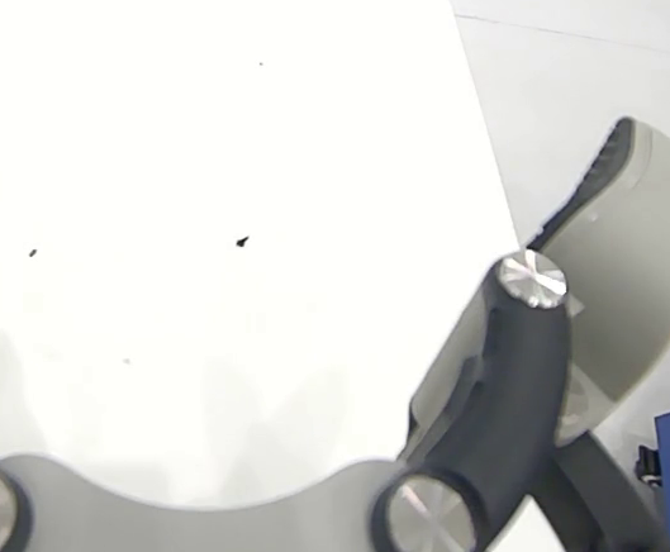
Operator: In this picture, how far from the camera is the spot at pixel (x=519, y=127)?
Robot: 1292 millimetres.
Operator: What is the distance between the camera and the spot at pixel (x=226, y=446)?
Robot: 249 millimetres.
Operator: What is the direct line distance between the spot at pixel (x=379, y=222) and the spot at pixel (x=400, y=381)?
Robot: 77 millimetres.
